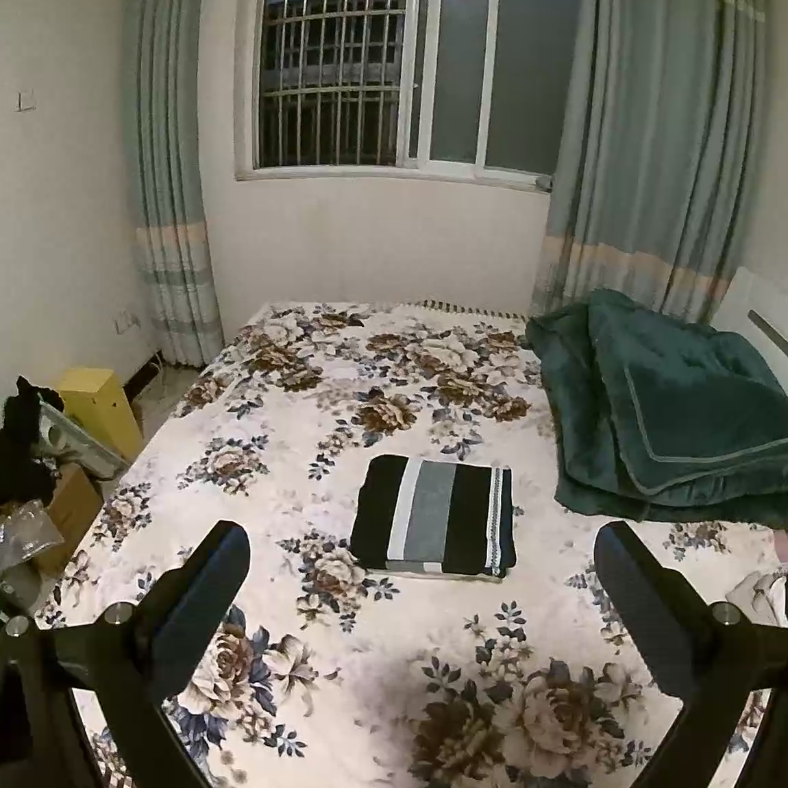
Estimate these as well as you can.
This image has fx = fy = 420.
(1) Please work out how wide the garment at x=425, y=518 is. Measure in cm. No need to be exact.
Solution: 29
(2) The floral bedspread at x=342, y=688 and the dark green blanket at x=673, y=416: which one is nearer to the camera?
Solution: floral bedspread
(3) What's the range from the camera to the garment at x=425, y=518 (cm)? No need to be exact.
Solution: 73
